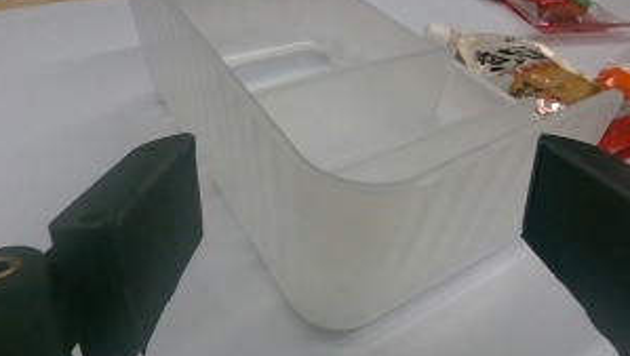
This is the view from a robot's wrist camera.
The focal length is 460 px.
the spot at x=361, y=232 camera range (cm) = 12.7
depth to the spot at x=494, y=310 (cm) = 19.2
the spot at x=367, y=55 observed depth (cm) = 29.9
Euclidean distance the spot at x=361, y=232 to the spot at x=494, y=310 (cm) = 10.0
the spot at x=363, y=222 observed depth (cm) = 12.4
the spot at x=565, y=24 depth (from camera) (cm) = 39.8
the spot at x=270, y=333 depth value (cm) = 18.0
